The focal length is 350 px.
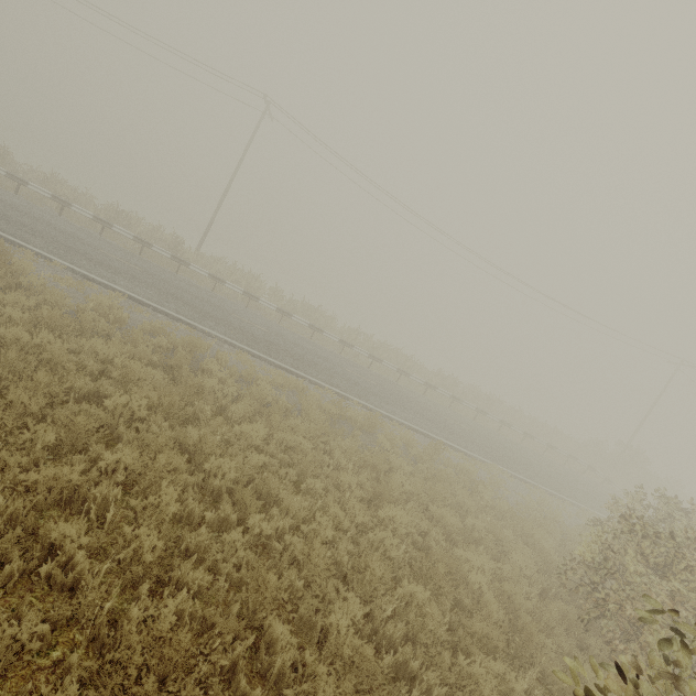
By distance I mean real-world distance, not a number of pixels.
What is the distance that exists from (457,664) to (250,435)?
481 cm

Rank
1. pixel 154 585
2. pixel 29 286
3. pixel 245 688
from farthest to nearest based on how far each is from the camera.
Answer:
pixel 29 286 → pixel 154 585 → pixel 245 688

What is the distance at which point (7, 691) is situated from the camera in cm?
272

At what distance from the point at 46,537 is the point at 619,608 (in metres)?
8.76

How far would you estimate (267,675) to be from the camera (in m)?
3.69

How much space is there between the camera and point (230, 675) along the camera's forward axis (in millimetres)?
3510

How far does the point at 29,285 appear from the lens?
29.6ft

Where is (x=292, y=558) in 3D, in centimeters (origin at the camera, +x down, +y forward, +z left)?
(315, 525, 83)

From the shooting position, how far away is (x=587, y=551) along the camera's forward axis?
7198 mm

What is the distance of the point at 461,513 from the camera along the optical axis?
932 centimetres

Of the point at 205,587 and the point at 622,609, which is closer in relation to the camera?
the point at 205,587

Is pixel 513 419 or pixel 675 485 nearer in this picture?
pixel 513 419

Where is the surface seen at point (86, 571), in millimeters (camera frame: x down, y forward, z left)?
(2235, 3527, 2617)

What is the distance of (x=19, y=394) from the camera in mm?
5087

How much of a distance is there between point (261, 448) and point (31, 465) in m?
3.72

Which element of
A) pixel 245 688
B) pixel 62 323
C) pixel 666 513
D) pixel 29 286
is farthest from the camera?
pixel 666 513

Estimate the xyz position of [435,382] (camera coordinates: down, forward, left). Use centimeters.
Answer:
(246, 2478, -617)

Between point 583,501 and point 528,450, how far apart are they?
17.1 ft

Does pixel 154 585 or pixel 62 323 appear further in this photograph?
pixel 62 323

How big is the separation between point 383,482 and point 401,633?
11.1 feet

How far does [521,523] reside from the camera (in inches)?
390
